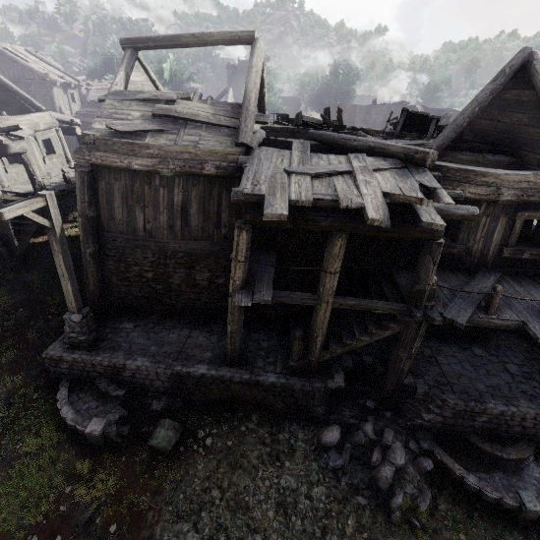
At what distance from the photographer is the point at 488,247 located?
9.72 metres

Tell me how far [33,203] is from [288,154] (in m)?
6.40

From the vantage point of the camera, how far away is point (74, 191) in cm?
1635

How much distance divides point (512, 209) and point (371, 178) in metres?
4.91

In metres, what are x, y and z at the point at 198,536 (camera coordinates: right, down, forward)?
(-1.65, 6.07, 7.21)

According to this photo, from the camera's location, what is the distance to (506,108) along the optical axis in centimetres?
1187

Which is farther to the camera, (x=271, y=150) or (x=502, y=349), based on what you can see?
(x=502, y=349)

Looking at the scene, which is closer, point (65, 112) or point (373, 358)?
point (373, 358)

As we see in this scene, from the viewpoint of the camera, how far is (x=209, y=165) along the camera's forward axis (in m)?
8.81

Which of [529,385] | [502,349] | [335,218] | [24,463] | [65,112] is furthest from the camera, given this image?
[65,112]

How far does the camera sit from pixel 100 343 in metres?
9.92

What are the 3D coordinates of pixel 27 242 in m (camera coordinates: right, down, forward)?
(-10.76, -1.22, 13.50)

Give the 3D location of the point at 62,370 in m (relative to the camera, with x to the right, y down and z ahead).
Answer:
(-6.39, 3.08, 9.48)

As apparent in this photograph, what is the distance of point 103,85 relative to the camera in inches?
1199

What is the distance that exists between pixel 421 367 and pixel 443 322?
2.31 meters

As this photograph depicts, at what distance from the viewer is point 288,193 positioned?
6.80 meters

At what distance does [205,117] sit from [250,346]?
722 cm

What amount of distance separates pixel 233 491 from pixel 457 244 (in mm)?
9280

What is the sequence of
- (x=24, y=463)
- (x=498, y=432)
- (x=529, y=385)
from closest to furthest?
(x=24, y=463) < (x=498, y=432) < (x=529, y=385)

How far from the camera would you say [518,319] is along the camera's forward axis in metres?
8.14

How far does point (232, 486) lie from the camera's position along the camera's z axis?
26.3ft

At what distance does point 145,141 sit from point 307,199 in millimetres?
5394

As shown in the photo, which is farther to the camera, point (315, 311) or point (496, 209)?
point (496, 209)
